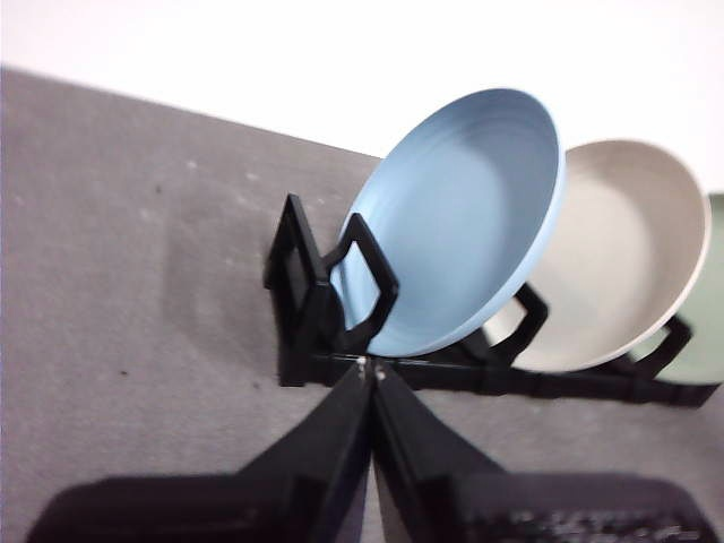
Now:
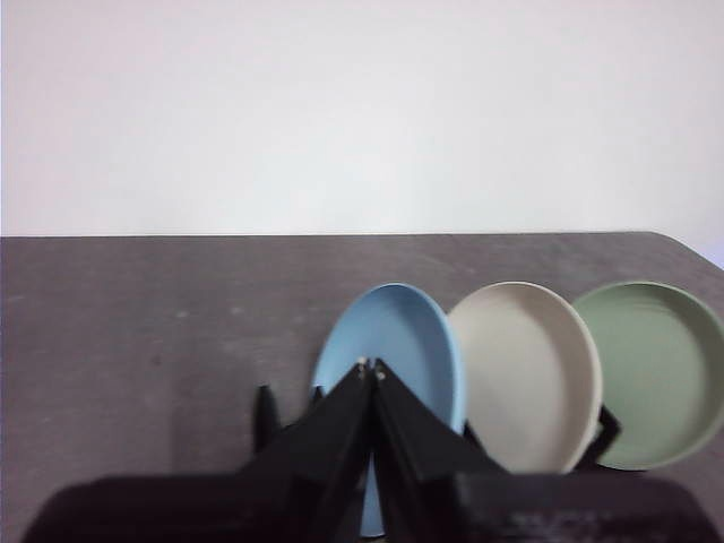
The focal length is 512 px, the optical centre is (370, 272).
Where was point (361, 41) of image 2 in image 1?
out of view
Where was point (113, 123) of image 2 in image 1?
out of view
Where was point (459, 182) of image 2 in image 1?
hidden
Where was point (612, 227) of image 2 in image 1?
hidden
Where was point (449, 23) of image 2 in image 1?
out of view
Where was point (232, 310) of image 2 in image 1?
[248, 175]
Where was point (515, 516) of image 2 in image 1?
on the gripper
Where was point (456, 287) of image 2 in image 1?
hidden
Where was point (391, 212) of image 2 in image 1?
hidden
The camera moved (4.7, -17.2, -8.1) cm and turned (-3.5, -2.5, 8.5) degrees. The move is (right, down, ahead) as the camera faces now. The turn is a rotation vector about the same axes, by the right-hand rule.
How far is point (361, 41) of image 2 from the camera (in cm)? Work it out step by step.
Match in image 1: out of view, so can't triangulate
Depth by eye ≈ 70.9 cm
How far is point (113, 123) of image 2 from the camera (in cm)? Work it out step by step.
Match in image 1: out of view, so can't triangulate
Depth by eye ≈ 67.3 cm
